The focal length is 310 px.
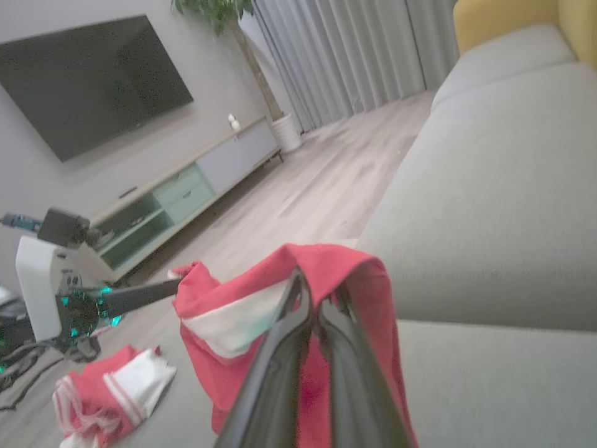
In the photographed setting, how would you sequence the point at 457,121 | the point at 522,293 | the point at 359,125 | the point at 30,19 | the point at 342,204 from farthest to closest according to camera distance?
the point at 359,125 → the point at 30,19 → the point at 342,204 → the point at 457,121 → the point at 522,293

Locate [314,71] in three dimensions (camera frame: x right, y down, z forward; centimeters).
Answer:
(19.4, -182.7, 382.3)

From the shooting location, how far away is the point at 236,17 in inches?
124.21

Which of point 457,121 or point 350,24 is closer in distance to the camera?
point 457,121

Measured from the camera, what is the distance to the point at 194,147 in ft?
9.661

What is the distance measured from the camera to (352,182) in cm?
199.3

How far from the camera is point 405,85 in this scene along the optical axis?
341.1 cm

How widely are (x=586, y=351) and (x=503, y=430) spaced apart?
0.131 meters

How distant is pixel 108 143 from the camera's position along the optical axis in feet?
7.733

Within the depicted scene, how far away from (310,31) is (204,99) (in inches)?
59.36

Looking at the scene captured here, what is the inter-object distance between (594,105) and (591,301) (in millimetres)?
608

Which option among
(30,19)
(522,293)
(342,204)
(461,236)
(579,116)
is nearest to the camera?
(522,293)

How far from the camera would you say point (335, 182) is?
2144 mm

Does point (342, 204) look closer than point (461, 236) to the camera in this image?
No

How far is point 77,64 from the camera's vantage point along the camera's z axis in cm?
217.6

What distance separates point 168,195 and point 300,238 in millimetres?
1214

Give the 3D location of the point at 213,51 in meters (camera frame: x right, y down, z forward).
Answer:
(-0.850, -1.723, 3.229)

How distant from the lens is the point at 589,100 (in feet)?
2.454

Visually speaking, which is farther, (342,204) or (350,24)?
(350,24)

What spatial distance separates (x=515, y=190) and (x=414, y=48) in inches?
127.82

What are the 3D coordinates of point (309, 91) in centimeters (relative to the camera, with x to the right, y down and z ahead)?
(14.0, -166.9, 399.3)

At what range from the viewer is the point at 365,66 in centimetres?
349.2

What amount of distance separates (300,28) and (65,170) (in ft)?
9.406
